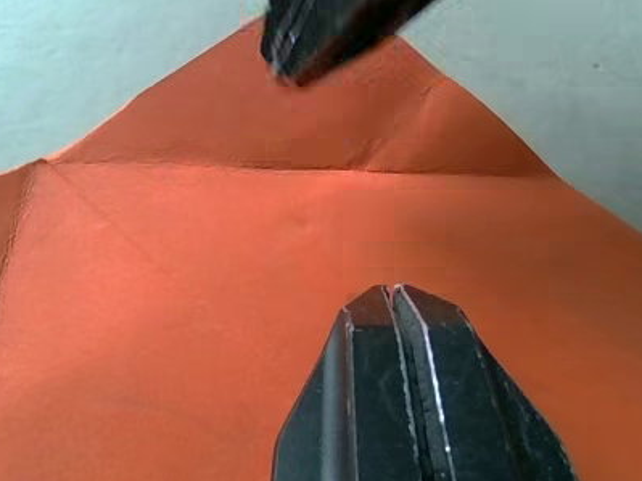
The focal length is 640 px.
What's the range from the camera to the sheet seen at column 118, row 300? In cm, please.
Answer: 10.3 cm
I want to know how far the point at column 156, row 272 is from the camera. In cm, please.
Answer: 10.6 cm
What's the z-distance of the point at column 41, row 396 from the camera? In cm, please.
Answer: 9.3 cm
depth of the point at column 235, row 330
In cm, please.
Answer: 10.1 cm
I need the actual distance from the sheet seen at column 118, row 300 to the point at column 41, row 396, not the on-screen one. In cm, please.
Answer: 1.9 cm
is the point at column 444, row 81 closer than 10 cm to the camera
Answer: no
